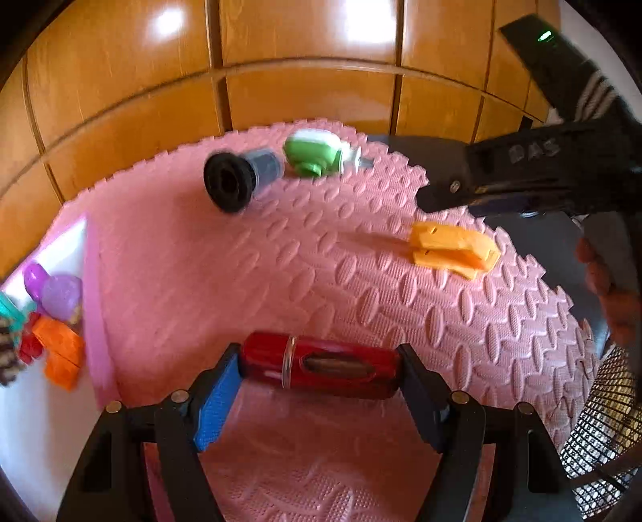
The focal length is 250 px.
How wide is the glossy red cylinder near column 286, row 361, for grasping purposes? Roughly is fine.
2 centimeters.
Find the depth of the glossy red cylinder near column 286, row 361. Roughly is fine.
10 centimeters.
